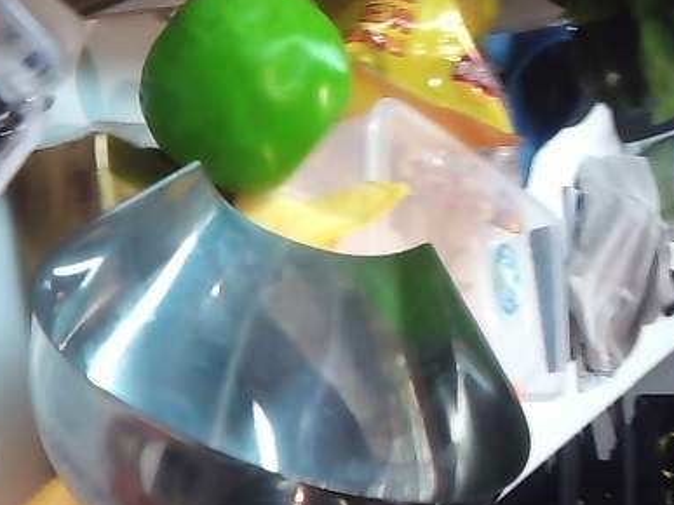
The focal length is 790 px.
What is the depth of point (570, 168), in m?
1.001
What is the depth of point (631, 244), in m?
0.962
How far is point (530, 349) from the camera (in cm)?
83.4
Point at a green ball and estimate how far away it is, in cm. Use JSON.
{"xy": [244, 72], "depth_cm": 27.9}
